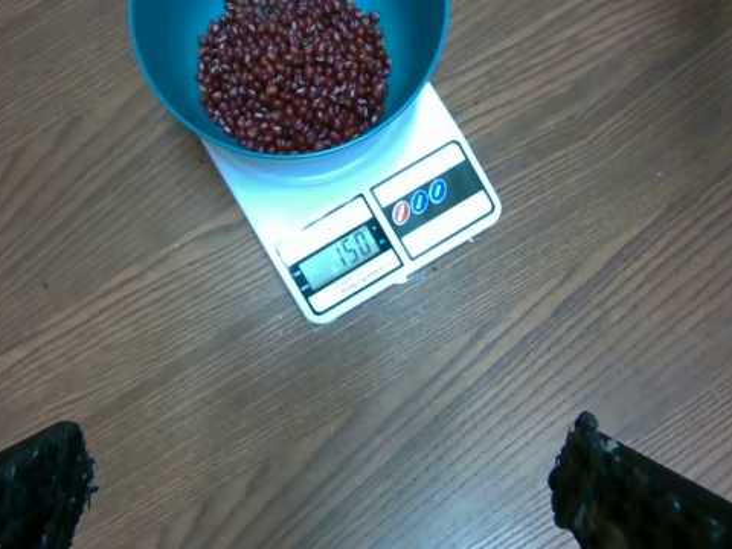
wrist view, how much up or down to line the jaws with the blue bowl seen at (170, 22)?
1. up by 7.9cm
2. down by 7.9cm

1

For this frame, decide whether the end effector is aligned with the display seen at (356, 249) to within 4cm.
1. Yes
2. No

2

What's the remaining forward stroke to the display seen at (356, 249)?
1. 23.6cm
2. 40.4cm

1

gripper has to go left to reach the blue bowl seen at (170, 22)?
1. Yes
2. No

1

Along the approach vector, what's the offset from the TCP to the scale seen at (359, 212)?
1. 13.9cm
2. 24.4cm

2

How far to the left or right of where the gripper is pointing is the scale seen at (359, 212)?

Right by 1.8cm.

What is the forward (approach-axis) distance from the jaw tips to the blue bowl seen at (170, 22)?
1. 25.4cm
2. 17.1cm

1

